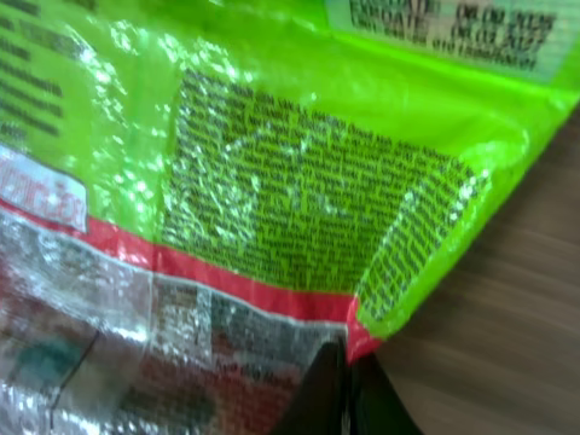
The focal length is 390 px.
the packet at (247, 161) lateral displacement from the jaws: 2.2 centimeters to the left
the packet at (247, 161) distance along gripper axis: 1.4 centimeters
Camera frame vertical offset sign from the gripper axis for the packet at (247, 161): up
